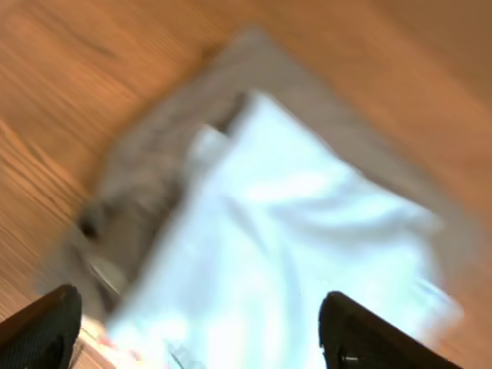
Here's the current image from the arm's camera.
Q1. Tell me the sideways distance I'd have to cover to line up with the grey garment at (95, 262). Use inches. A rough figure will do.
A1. My estimate is 3 in left.

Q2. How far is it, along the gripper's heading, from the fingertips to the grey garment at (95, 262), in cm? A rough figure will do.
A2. 13 cm ahead.

